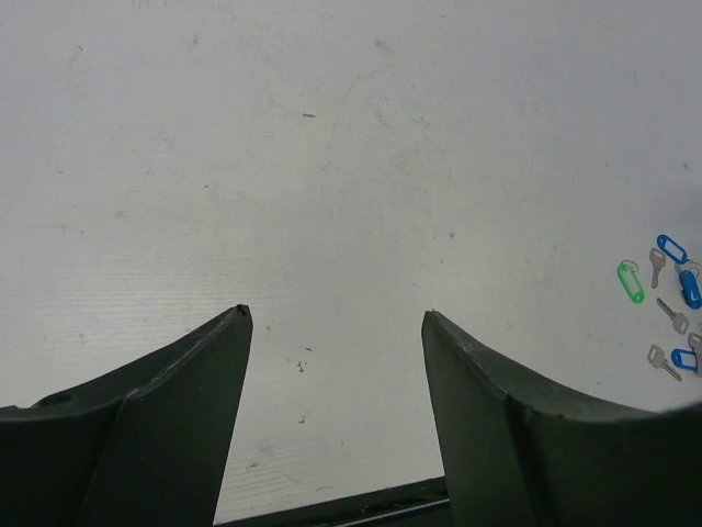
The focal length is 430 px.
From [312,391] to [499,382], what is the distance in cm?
29.5

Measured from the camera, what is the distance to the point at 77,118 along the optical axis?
353 millimetres

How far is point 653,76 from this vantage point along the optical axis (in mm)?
604

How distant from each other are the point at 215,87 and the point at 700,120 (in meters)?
0.667

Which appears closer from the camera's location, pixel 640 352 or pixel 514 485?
pixel 514 485

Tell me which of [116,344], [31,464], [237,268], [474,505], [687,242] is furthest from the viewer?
[687,242]

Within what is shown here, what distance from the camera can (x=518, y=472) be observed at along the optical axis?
6.5 cm

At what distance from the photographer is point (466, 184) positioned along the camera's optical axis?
459mm

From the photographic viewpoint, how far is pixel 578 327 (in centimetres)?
46.2

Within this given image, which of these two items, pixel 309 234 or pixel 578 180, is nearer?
pixel 309 234

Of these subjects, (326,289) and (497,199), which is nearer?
(326,289)

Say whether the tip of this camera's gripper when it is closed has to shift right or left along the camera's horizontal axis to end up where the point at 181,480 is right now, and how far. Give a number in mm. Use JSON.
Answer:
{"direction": "left", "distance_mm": 31}

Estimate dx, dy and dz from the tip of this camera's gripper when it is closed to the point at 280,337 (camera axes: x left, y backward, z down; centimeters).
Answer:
(5.3, -21.4, 4.1)

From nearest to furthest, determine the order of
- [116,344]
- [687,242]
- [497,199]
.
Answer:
[116,344], [497,199], [687,242]

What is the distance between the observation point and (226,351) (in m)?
0.123

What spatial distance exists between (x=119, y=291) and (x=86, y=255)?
0.124ft

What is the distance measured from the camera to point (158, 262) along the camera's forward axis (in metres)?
0.348

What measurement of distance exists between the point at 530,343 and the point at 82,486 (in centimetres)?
44.2

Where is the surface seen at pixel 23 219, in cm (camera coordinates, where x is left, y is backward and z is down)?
(24.8, -32.5, -3.8)

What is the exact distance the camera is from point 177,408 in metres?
0.089

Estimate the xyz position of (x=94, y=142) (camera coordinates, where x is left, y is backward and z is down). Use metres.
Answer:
(0.210, -0.353, -0.104)

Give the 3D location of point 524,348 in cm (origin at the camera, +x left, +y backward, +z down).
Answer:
(-17.8, -43.5, 8.1)

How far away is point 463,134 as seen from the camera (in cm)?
47.4

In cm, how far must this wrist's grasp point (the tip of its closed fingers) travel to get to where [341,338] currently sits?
23.5

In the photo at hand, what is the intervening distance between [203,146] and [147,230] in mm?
90

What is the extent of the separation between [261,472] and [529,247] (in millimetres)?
346

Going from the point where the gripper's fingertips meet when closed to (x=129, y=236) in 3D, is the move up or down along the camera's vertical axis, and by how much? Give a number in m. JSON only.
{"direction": "up", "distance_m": 0.043}
